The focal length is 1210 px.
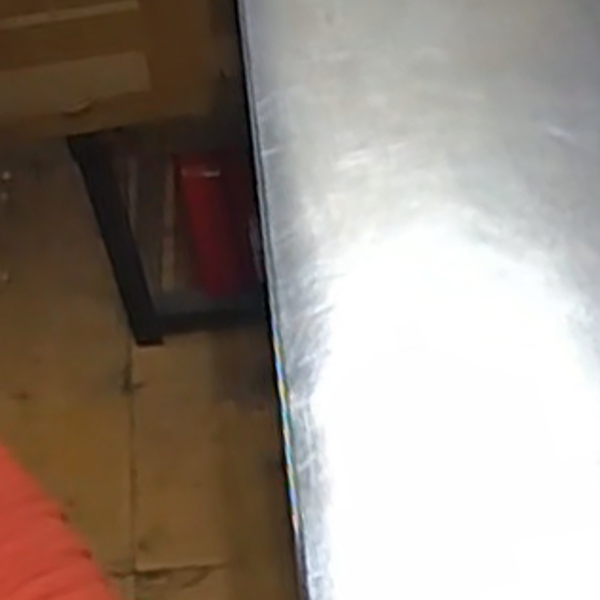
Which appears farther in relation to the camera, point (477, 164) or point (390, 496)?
point (477, 164)

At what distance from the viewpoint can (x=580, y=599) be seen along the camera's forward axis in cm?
41.7

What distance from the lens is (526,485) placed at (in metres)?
0.436

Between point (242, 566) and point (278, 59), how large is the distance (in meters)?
0.789

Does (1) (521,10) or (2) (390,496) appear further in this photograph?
(1) (521,10)

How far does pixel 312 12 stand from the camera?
56.0cm

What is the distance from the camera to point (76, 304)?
1.414 metres

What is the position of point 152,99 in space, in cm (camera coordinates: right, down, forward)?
(-12.1, -16.5, 98.2)

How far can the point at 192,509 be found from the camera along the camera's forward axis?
127.4cm

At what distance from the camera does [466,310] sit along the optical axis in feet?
1.544

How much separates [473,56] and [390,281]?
12.2 cm

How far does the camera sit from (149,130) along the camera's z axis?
103.2cm

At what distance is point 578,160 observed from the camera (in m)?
0.501

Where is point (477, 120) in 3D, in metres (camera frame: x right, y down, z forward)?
(0.075, -0.077, 0.517)

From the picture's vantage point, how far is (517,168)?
50.2cm

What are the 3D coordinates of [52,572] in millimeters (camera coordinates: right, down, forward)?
(-70, 76, 346)

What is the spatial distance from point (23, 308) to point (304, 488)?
3.446 ft

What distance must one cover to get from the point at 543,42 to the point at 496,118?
4.9 centimetres

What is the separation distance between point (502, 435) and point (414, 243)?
0.087 metres

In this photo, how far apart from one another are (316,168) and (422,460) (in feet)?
0.443
